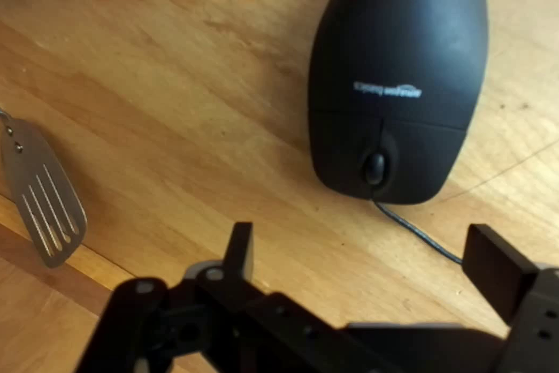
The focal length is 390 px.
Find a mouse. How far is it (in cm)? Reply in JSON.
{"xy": [397, 102], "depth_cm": 13.2}
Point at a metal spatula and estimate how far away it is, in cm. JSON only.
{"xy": [47, 198], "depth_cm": 23.8}
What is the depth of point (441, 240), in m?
0.19
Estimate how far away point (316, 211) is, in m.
0.21
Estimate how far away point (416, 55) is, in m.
0.12
